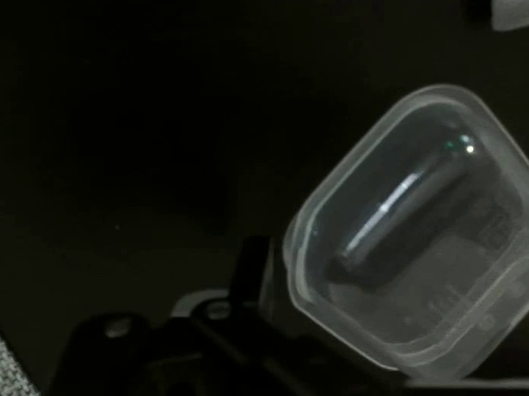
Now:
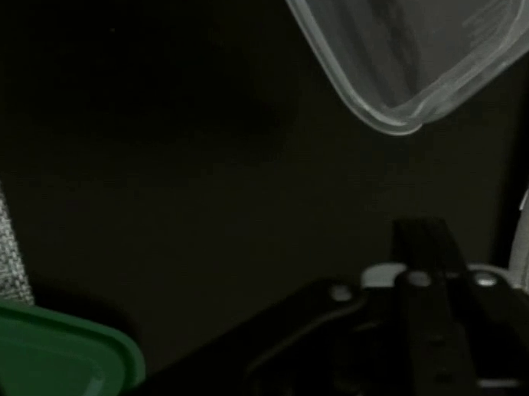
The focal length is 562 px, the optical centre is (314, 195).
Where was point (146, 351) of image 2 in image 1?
out of view
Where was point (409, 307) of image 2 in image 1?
on the gripper
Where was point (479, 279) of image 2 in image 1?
on the gripper
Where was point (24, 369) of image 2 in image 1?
out of view
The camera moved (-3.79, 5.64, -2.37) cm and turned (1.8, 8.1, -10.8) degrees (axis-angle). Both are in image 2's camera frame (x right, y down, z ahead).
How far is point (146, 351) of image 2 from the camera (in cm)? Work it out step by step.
Same point in image 1: out of view, so can't triangulate
Depth by eye ≈ 21.9 cm
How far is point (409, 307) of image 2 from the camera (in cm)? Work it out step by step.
Same point in image 1: it moves with the camera, so can't triangulate
Depth by eye ≈ 11.3 cm
